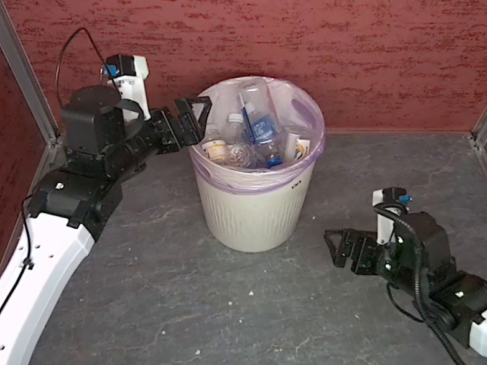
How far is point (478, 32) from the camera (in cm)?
102.8
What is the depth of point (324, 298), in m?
0.936
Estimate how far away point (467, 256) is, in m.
1.006
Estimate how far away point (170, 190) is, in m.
1.114
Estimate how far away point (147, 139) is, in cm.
60.6
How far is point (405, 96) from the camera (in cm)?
117.4
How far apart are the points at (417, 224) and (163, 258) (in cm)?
57.8
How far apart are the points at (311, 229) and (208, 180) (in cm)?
34.0
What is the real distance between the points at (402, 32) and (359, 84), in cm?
16.3
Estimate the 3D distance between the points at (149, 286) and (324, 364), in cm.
39.0
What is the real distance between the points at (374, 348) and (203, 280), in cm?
37.0
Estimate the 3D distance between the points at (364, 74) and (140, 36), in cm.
54.8
